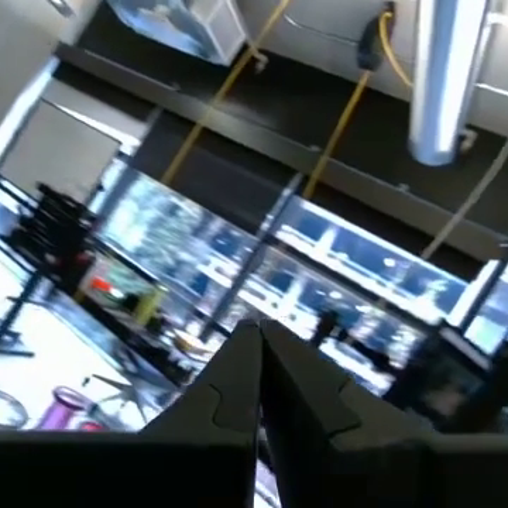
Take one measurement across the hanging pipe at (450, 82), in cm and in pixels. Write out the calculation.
True size ≈ 22.8 cm
Opposite edges: (414, 79), (473, 84)
Size in pixels = √((473 − 414)² + (84 − 79)²) = 59 px
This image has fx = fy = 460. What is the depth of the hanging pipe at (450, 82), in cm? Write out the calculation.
Depth = focal length × true size / size in pixels = 460 × 22.8 / 59 = 177.8 cm
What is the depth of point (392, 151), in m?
3.495
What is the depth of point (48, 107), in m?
4.586
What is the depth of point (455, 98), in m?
1.835
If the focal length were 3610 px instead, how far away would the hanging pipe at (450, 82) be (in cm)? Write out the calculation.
Depth = focal length × true size / size in pixels = 3610 × 22.8 / 59 = 1395.1 cm
